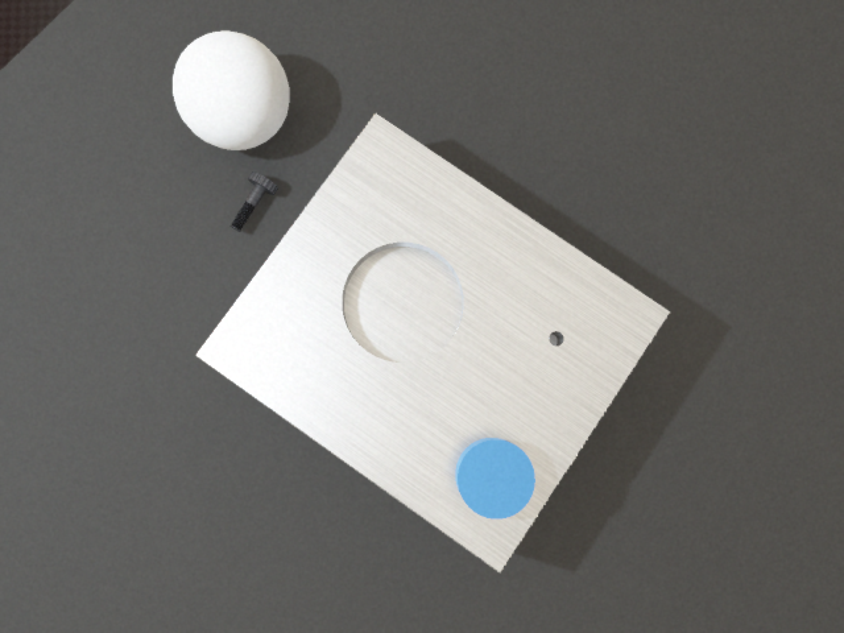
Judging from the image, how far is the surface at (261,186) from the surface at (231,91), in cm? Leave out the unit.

5

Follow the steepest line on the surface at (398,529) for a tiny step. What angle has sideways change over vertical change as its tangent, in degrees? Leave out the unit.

90

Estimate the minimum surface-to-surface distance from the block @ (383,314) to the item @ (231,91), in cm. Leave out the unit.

4

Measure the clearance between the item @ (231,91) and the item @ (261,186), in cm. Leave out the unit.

1

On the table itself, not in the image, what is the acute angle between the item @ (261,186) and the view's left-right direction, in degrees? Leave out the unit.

61

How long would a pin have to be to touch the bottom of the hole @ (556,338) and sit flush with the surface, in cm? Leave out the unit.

1

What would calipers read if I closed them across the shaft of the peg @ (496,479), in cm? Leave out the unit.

3

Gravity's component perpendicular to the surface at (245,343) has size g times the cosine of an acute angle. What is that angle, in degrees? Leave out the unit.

0

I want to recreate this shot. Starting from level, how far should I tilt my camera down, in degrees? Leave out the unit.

83

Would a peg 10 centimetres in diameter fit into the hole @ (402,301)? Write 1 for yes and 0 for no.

0

